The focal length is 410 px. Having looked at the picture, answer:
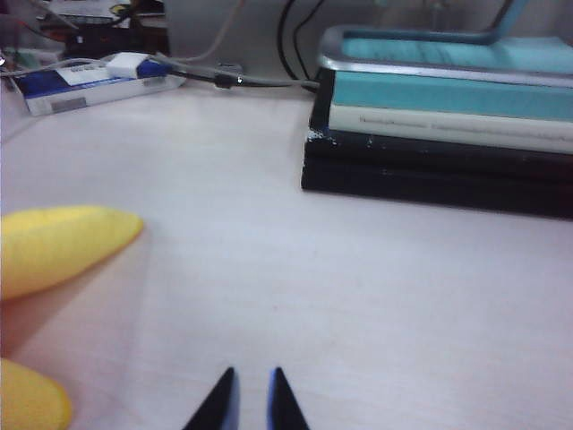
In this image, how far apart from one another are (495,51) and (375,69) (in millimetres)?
149

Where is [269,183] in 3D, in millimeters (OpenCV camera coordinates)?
(-22, -29, 387)

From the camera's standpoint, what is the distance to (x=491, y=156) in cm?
34.9

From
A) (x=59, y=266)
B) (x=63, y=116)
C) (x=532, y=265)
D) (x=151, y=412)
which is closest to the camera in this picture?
(x=151, y=412)

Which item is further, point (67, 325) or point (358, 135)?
point (358, 135)

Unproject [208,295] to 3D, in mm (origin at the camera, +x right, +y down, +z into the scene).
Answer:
(-55, 54, 271)

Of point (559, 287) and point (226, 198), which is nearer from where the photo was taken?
point (559, 287)

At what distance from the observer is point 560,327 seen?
0.850 ft

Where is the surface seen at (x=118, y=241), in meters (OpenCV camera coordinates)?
(-0.124, 0.020, 0.294)

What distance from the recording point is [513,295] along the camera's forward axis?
280 mm

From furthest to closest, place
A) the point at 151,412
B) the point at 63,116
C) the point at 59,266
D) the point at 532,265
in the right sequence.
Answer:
the point at 63,116, the point at 532,265, the point at 59,266, the point at 151,412

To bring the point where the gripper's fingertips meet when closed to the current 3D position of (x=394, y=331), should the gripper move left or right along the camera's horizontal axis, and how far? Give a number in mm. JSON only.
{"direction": "right", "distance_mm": 72}

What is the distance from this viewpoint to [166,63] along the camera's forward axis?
571mm

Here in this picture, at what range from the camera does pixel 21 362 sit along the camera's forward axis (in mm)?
226

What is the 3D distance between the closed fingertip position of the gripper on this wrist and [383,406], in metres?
0.145

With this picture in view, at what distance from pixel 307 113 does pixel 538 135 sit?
0.873 ft

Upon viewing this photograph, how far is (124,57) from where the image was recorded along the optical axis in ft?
1.844

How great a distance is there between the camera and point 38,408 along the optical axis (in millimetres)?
192

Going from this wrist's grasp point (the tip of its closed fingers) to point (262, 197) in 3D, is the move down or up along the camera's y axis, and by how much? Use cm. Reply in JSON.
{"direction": "up", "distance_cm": 5.2}

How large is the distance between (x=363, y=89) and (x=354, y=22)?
198 millimetres

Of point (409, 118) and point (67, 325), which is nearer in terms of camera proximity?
point (67, 325)

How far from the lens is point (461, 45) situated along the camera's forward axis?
434 mm

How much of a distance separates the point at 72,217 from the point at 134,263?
0.187 ft

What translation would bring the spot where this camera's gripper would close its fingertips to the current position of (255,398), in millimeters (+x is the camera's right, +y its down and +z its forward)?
(-10, 59, 118)

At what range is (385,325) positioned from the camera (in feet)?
0.838

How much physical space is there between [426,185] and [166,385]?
0.856 ft

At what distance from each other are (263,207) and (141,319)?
0.142 m
